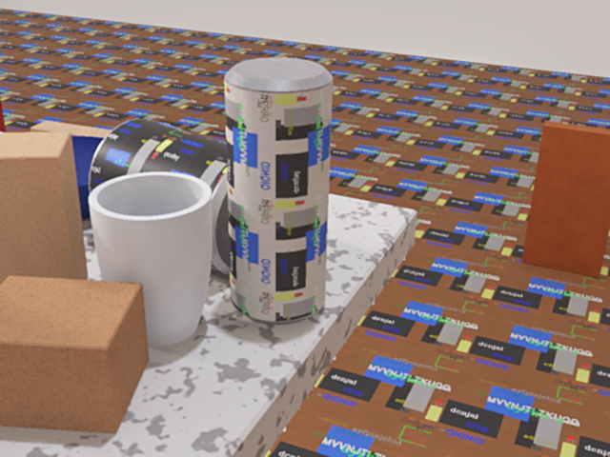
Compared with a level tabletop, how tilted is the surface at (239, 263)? 90 deg
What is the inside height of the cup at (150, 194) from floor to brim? 68 mm
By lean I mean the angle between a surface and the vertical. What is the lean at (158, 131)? 86 deg
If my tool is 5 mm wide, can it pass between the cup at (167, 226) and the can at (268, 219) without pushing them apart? Yes
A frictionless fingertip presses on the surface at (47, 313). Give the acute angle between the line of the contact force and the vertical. 0 deg
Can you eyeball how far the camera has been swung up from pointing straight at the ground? 64 deg
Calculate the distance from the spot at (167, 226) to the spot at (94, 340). 65 mm
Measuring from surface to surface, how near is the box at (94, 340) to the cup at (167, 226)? 3 mm
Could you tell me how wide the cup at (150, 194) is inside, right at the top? 52 mm
